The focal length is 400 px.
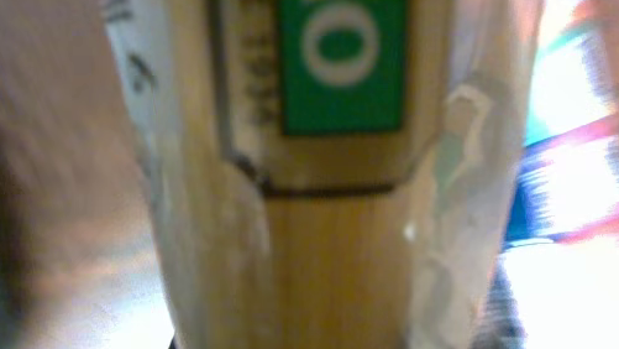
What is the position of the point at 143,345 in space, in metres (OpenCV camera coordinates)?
(-0.114, 0.117, 0.271)

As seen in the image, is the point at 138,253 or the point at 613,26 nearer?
the point at 138,253

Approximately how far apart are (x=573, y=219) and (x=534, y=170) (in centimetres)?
3.9

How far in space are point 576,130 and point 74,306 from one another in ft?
1.116

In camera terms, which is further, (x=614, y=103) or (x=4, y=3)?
(x=614, y=103)

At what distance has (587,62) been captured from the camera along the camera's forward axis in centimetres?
29.4

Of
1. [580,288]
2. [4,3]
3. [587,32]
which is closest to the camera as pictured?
[580,288]

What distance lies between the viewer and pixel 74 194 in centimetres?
26.7

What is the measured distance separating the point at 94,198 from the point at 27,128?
2.53 inches

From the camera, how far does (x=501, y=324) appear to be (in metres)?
0.287

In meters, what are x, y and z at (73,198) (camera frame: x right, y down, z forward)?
(-0.159, 0.016, 0.267)

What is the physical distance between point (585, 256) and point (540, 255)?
2.8 cm

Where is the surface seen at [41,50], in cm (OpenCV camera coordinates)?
(-17.9, -8.3, 26.4)

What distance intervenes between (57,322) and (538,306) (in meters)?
0.311

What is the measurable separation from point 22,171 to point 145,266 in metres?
0.103

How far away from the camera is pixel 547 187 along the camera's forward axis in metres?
0.234

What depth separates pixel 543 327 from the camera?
0.245 m

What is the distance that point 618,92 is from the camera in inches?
11.66

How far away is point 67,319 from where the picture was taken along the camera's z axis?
26.7cm

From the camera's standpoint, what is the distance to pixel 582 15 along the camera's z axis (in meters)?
0.293

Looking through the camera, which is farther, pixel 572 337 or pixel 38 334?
pixel 38 334

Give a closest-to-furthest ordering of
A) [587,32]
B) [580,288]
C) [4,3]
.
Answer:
1. [580,288]
2. [4,3]
3. [587,32]

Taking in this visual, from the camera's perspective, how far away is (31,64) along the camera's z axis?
10.38 inches
